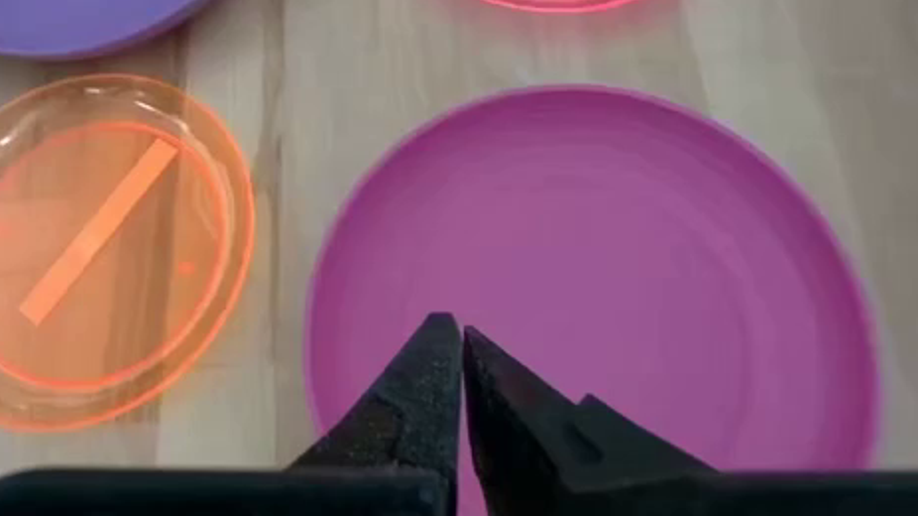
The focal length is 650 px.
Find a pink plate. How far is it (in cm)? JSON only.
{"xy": [575, 219], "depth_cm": 25.7}
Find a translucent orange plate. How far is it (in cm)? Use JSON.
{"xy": [78, 241], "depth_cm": 28.1}
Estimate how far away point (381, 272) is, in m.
0.251
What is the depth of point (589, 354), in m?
0.239
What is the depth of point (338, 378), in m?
0.234
